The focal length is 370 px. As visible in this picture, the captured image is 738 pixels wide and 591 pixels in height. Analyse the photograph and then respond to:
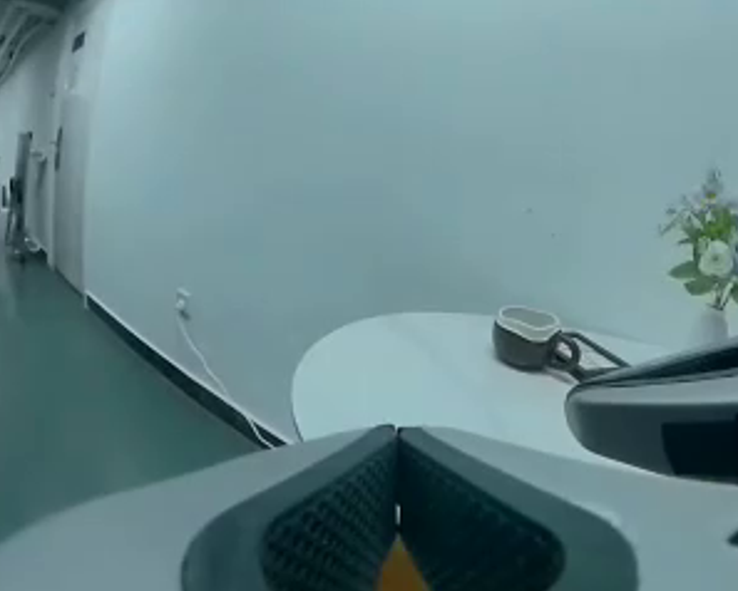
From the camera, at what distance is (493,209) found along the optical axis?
75.8 centimetres

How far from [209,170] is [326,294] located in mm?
664

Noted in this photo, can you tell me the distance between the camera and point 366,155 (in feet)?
2.947

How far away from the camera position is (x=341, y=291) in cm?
101.0

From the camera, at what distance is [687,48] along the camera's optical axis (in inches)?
18.90

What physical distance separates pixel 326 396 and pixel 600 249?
0.592 metres

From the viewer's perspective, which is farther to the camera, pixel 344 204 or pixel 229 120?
pixel 229 120

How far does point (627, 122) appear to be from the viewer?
578mm

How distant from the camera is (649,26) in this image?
1.659 feet

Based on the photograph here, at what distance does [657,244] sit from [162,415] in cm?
168.3

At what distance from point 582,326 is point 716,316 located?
275 mm

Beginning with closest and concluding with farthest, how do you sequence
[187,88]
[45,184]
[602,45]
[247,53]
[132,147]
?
[602,45]
[247,53]
[187,88]
[132,147]
[45,184]

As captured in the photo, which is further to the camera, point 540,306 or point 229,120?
point 229,120

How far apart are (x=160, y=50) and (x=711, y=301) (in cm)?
206.7

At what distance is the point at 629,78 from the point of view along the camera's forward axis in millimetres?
555

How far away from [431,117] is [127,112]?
5.396 feet

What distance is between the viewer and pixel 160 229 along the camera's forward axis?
1.488 m

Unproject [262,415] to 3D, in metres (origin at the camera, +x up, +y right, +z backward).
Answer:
(-0.428, -0.374, -1.292)

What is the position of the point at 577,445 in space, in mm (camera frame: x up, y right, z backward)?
(-162, 213, -351)

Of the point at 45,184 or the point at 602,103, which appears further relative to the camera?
the point at 45,184

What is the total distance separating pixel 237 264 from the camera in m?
1.231

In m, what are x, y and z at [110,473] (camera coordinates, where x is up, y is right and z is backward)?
(-0.595, -0.834, -1.059)

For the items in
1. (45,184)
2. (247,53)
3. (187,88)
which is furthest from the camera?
(45,184)
